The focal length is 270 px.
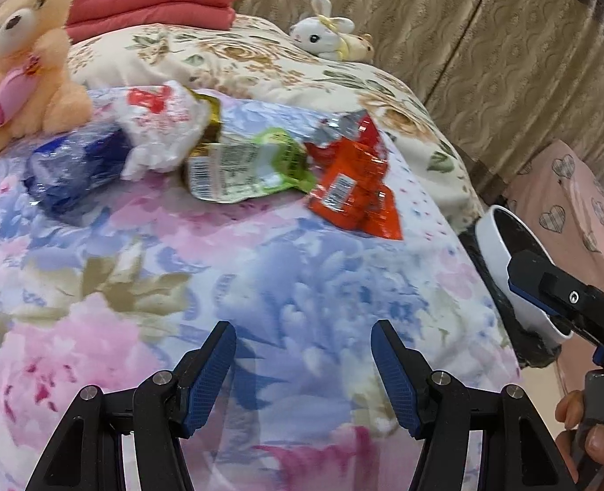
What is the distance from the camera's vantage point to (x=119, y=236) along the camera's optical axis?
0.481 ft

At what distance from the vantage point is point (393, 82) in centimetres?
65.3

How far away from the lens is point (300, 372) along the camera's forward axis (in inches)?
5.07

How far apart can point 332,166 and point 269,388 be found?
0.169 metres

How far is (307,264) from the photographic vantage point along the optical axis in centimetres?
17.7

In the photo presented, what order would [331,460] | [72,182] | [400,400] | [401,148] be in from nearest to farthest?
[400,400]
[331,460]
[72,182]
[401,148]

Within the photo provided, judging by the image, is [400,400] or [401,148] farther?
[401,148]

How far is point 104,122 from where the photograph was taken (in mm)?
143

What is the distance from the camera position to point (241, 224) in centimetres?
18.5

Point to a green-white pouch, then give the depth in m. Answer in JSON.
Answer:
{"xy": [248, 171], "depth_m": 0.200}

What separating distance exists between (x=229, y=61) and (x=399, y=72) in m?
1.245

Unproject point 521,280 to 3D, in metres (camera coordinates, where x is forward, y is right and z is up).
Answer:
(0.096, 0.102, -0.015)

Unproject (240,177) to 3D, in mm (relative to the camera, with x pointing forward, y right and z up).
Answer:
(195, -46, 51)

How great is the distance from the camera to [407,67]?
3.970 feet

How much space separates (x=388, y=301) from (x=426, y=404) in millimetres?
117

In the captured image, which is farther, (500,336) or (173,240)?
(500,336)

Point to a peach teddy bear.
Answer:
(23, 63)

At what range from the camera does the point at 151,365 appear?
4.22 inches

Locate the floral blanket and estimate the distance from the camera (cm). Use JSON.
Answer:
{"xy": [270, 283], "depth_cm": 15.9}

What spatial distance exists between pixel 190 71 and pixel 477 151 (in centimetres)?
174.7
